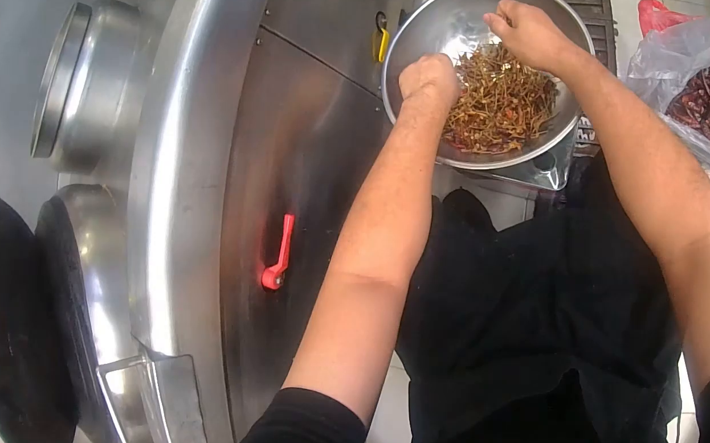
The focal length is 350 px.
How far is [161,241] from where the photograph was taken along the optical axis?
0.925ft

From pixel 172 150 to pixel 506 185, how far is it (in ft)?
2.497

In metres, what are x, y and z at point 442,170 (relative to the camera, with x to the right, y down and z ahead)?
(0.229, -0.135, 0.895)

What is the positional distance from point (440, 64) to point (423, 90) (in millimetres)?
61

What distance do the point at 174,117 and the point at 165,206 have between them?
7.8 cm

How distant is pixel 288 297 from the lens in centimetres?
46.0

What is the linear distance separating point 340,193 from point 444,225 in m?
0.163

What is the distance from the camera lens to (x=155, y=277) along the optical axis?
283 millimetres

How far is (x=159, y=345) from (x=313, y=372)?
15.7cm

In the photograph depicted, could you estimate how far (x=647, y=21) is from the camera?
348 mm

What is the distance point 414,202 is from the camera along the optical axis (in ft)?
1.284

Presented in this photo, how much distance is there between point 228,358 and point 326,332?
0.150 meters

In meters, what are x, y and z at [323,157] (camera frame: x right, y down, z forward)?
(-0.046, -0.089, 0.487)

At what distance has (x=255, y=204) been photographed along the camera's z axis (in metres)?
0.395

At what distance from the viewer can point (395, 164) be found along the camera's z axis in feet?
1.321

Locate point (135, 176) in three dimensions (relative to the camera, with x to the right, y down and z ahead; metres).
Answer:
(-0.220, -0.042, 0.294)

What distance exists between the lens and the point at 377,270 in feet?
1.151

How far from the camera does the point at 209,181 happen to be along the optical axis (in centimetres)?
31.3
